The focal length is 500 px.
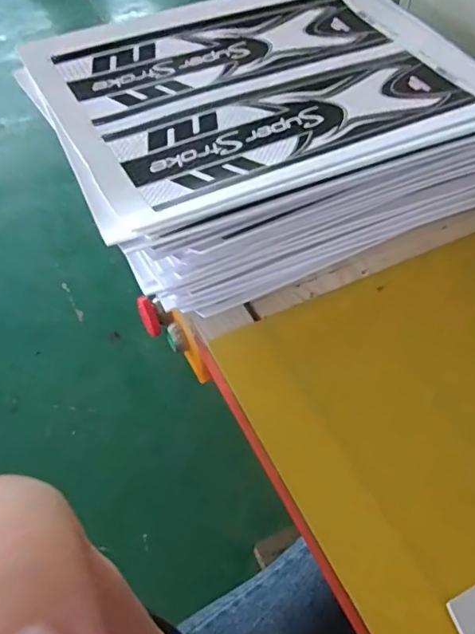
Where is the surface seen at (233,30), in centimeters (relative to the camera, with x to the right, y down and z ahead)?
(-0.3, -24.6, 44.5)

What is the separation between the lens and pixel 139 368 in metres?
1.278

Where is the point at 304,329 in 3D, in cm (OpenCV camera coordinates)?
(5.0, 1.0, 36.4)

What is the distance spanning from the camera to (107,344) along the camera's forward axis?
4.375ft

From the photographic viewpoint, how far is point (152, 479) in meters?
1.168

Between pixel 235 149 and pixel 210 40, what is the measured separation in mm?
152

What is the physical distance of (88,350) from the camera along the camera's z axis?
132.5 centimetres

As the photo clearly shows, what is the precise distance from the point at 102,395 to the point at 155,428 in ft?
0.519

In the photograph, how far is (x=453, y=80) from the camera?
0.403m

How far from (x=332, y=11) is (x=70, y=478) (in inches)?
41.58

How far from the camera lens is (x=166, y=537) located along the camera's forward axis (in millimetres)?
1112

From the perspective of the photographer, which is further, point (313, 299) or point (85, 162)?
point (313, 299)

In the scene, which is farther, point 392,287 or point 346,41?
point 346,41

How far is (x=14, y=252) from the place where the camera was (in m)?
1.498

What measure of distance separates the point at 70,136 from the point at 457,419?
0.325 m

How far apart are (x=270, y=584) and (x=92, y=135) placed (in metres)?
0.430

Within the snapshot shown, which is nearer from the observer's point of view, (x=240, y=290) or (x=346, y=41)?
(x=240, y=290)

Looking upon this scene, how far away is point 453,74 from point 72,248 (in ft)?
4.083

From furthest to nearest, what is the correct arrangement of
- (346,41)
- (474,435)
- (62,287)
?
(62,287), (346,41), (474,435)

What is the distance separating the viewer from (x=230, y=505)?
43.86 inches

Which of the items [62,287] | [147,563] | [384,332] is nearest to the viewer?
[384,332]

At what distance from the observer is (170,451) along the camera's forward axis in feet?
3.906

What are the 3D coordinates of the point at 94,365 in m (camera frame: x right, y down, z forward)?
(-0.364, 0.126, 1.295)
